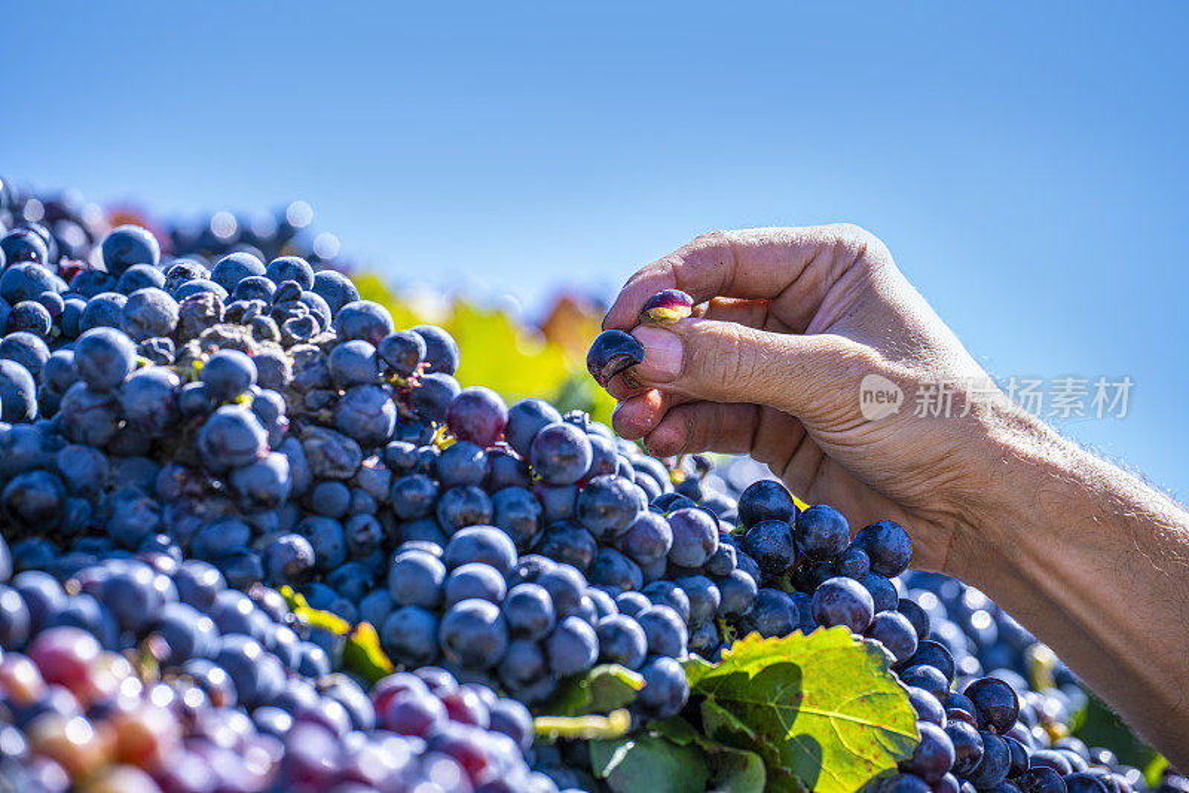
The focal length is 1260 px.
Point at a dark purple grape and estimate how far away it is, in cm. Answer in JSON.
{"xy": [473, 634], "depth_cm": 27.7}
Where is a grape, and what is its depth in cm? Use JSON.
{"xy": [480, 548], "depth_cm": 29.4}
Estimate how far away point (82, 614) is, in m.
0.25
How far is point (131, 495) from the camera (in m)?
0.29
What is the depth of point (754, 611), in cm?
34.6
